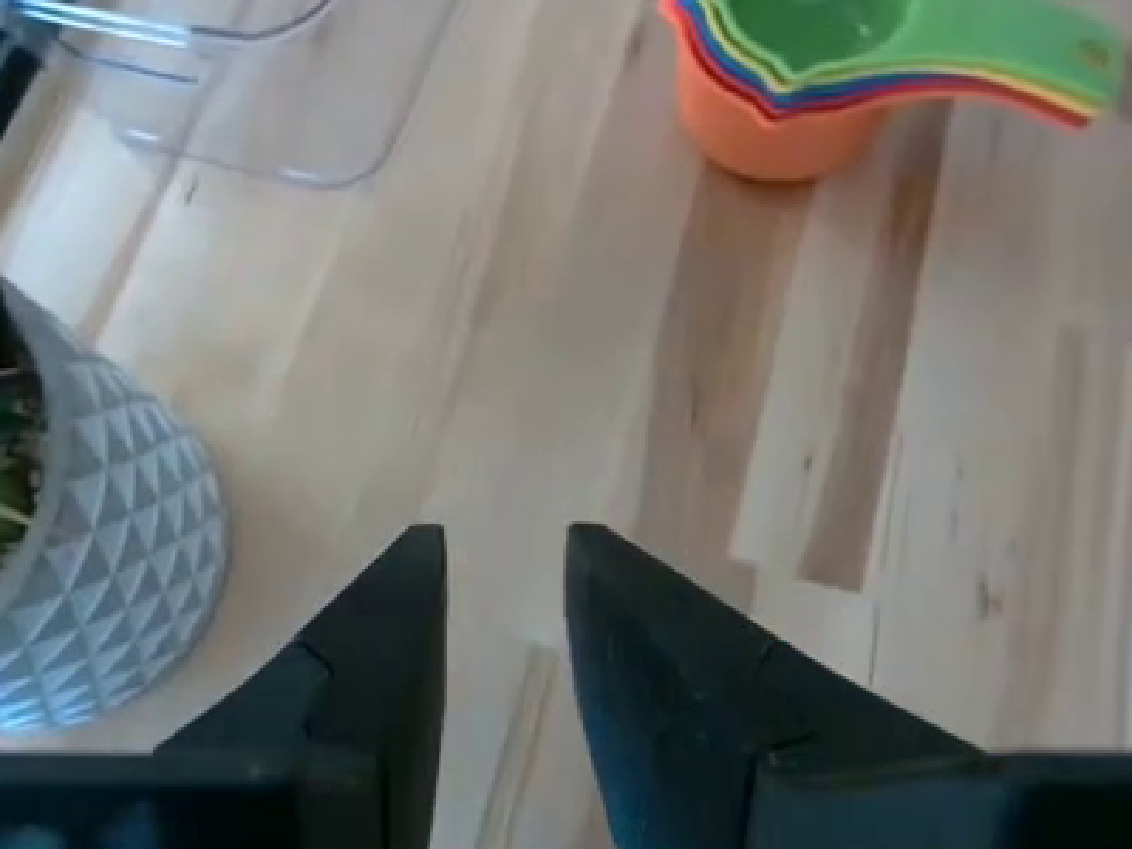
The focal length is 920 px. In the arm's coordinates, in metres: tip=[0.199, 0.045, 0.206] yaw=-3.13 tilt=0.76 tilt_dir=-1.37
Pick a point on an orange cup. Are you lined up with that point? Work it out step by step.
Orange cup: pixel (805, 145)
Going straight down, the gripper lands at: (576, 713)
Error right in the picture ≈ 0.095 m
Error up in the picture ≈ 0.192 m
Picture right, in the arm's axes = (cos(yaw), sin(yaw)) = (cos(-3.13), sin(-3.13)) = (-1.000, -0.012)
Picture up, in the arm's axes = (-sin(yaw), cos(yaw)) = (0.012, -1.000)
Move = error right × picture right + error up × picture up = 0.095 × (-1.000, -0.012) + 0.192 × (0.012, -1.000) = (-0.093, -0.193) m
New position = tip + move = (0.199, 0.045) + (-0.093, -0.193) = (0.106, -0.148) m
Length of the move = √((-0.093)² + (-0.193)²) = 0.214 m
Lined up (within 0.02 m)? 0.214 ≥ 0.02, so no
